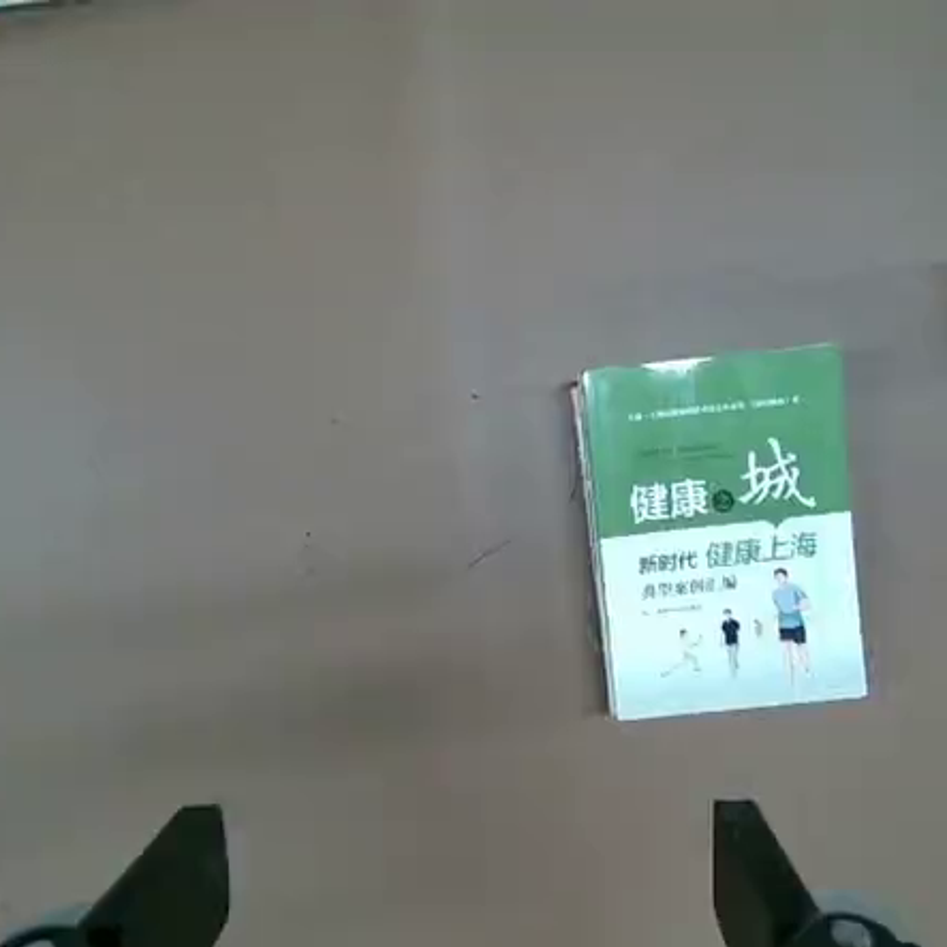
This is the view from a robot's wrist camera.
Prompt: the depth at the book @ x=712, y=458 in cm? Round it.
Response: 55 centimeters

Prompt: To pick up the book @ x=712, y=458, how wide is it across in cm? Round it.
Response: 18 centimeters

